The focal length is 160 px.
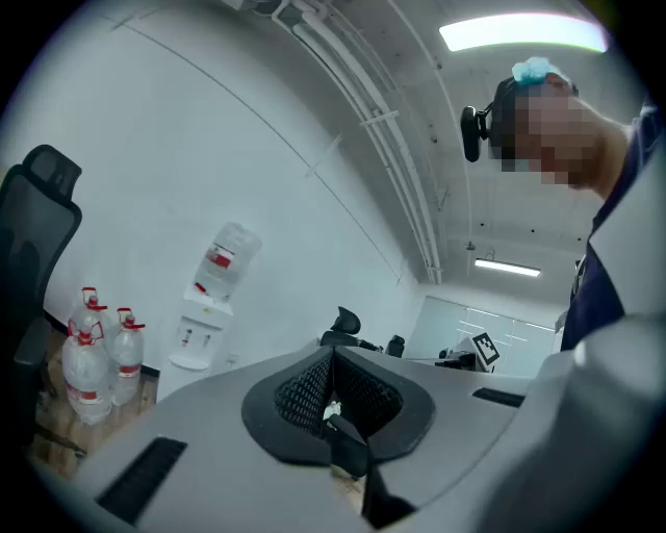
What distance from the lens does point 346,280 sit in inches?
70.76

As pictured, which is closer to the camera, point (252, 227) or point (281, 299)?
point (252, 227)

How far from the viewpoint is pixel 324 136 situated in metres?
1.294

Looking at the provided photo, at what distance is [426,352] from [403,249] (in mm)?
2205

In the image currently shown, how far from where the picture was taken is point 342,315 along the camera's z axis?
1.008 m

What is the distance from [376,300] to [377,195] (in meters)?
1.525

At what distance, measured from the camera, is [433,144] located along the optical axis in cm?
154.1

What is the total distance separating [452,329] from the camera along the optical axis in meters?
2.636

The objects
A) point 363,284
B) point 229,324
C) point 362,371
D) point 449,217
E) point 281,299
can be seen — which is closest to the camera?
point 362,371

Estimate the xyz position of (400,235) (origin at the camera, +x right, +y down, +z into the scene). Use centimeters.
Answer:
(118.4, -56.0, 256.6)

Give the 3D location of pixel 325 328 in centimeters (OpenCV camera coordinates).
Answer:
(-7.4, 67.8, 169.1)

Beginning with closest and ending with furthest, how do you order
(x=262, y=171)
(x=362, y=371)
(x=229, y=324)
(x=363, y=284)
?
(x=362, y=371) → (x=229, y=324) → (x=262, y=171) → (x=363, y=284)

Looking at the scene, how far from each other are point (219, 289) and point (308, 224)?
2.932 feet

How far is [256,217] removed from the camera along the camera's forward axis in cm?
105.9

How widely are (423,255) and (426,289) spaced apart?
1164 millimetres

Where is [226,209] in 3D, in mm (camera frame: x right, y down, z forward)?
(-713, -395, 911)

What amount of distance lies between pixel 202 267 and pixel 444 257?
398.3cm

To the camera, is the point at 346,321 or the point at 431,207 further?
the point at 431,207

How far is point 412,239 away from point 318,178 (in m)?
2.409

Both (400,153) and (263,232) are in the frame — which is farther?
(400,153)

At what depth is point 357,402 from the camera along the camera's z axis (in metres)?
0.076

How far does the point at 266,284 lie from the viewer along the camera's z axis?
119.6 centimetres

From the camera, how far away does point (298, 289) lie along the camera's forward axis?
1394 mm
